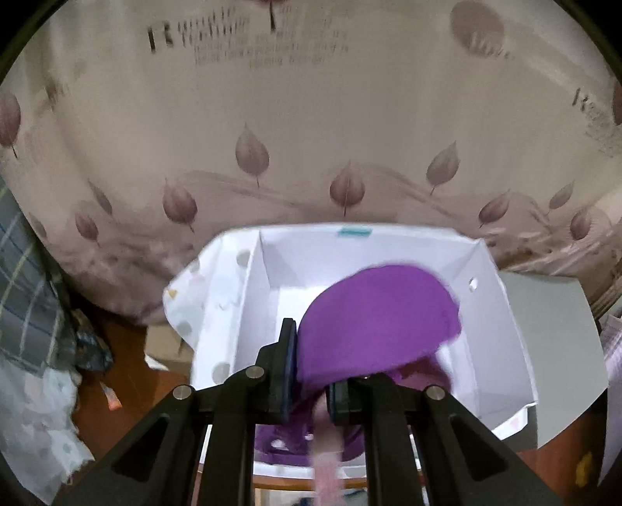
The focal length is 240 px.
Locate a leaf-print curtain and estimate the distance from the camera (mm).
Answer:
[311,136], 294 mm

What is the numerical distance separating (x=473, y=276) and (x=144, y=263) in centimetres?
64.3

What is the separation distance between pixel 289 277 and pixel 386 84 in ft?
0.93

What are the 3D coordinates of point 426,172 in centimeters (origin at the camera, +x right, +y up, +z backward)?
(18.4, 14.5, -32.6)

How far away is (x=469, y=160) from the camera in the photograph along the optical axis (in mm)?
285

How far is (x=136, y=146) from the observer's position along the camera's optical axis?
0.841 feet

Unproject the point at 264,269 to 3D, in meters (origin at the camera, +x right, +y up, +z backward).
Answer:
(-0.056, -0.007, -0.293)

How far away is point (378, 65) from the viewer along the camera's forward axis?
0.20 meters

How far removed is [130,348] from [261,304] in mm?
831

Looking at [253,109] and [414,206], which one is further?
[414,206]

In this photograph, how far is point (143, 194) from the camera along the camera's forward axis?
32.0cm

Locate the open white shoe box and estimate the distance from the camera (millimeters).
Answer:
[253, 296], 237 millimeters

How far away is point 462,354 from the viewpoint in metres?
0.27

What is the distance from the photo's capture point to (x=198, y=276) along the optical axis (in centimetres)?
40.8

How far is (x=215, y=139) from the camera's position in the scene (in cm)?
28.7

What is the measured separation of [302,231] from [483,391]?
1.041 ft

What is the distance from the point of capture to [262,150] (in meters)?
0.31

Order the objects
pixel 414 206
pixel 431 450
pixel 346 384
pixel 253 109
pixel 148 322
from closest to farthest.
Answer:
pixel 431 450 → pixel 346 384 → pixel 253 109 → pixel 414 206 → pixel 148 322

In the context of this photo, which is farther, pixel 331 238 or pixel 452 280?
pixel 452 280
